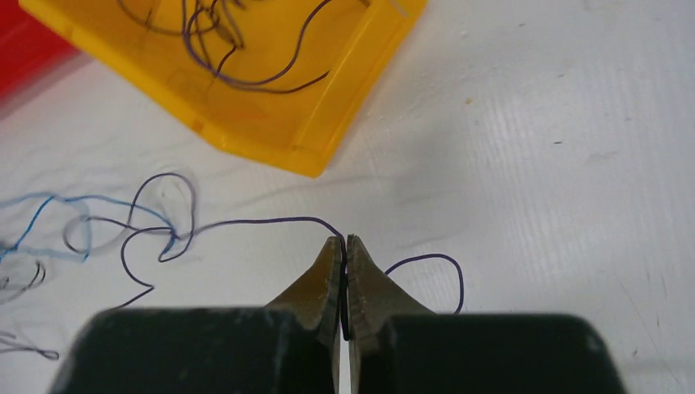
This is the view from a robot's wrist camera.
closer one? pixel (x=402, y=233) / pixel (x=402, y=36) pixel (x=402, y=36)
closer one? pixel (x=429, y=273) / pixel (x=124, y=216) pixel (x=429, y=273)
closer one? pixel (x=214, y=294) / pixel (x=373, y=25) pixel (x=373, y=25)
